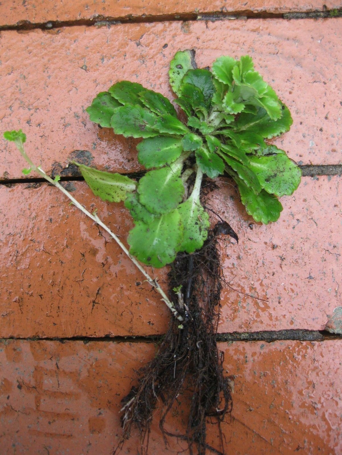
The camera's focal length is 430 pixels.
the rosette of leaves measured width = 12 cm
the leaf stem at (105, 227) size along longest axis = 14 cm
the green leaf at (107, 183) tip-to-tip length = 4 cm
